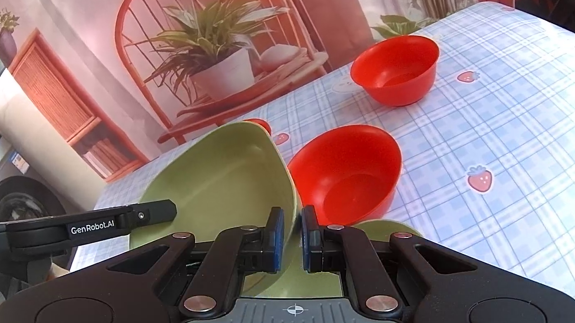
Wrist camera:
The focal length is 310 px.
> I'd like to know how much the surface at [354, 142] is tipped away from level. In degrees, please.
Approximately 63°
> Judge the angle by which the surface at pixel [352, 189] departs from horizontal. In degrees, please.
Approximately 4°
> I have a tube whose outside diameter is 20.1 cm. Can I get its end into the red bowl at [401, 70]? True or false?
False
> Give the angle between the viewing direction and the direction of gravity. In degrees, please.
Approximately 52°
